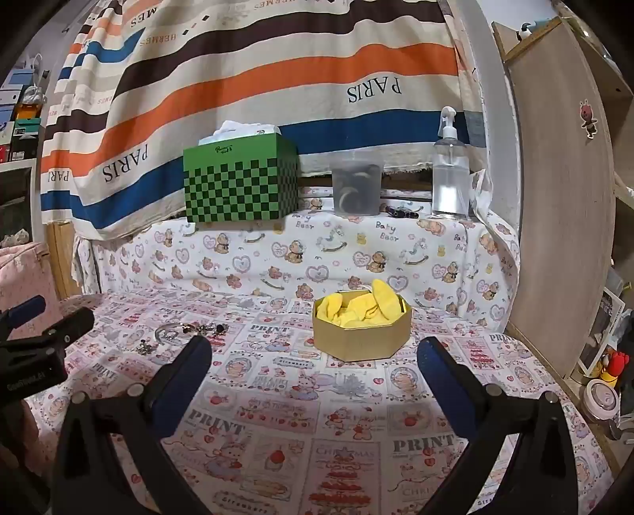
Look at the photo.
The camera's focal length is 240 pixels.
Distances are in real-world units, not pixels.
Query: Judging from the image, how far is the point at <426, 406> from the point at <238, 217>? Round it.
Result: 36 cm
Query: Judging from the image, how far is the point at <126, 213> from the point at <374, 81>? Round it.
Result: 55 cm
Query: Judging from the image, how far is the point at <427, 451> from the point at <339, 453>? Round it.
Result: 7 cm
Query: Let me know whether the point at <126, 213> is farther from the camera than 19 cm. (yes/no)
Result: yes
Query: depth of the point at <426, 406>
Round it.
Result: 18 cm
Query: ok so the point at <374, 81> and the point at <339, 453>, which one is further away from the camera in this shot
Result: the point at <374, 81>
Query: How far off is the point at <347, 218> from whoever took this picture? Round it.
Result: 37 cm
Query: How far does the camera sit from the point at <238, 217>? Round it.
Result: 37 cm
